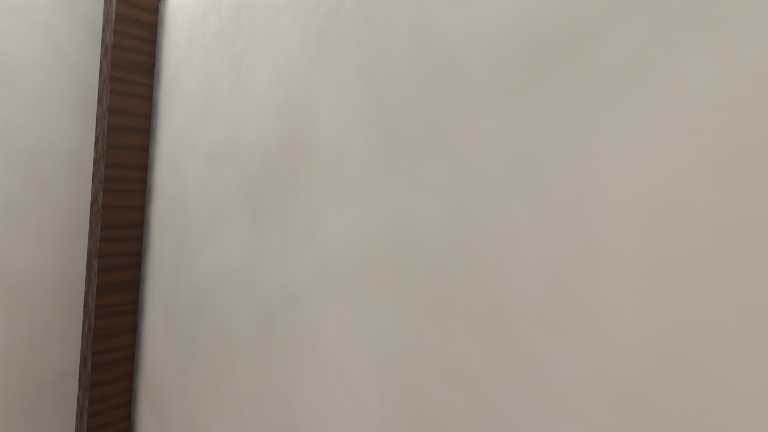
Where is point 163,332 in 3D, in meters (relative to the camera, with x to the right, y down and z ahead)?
(-0.652, 0.345, 1.189)

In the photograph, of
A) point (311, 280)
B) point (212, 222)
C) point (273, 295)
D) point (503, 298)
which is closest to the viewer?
point (503, 298)

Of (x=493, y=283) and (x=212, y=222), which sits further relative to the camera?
(x=212, y=222)

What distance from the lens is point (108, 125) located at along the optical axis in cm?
124.8

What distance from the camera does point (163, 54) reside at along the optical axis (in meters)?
1.303

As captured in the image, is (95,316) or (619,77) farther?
(95,316)

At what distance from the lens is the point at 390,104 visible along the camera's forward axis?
581mm

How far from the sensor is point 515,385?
0.432 metres

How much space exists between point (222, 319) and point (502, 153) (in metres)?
0.755

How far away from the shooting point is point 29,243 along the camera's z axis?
129.8 cm

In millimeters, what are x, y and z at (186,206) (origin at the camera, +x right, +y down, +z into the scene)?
(-544, -26, 1107)

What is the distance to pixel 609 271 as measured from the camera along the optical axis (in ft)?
1.227

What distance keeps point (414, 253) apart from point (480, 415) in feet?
0.677

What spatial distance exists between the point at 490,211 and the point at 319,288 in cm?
34.1

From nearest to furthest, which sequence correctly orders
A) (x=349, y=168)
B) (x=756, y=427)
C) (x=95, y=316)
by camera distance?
1. (x=756, y=427)
2. (x=349, y=168)
3. (x=95, y=316)

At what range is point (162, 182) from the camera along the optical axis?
1.255 metres

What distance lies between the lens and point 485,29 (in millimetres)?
477

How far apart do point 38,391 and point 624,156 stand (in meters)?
1.795

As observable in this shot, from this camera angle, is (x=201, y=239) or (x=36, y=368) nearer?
(x=201, y=239)

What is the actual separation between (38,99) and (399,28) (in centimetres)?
134.5

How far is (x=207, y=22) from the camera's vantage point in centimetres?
106.3

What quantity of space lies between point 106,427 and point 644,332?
1.574 m

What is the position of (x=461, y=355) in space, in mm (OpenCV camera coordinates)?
(93, 167, 480)
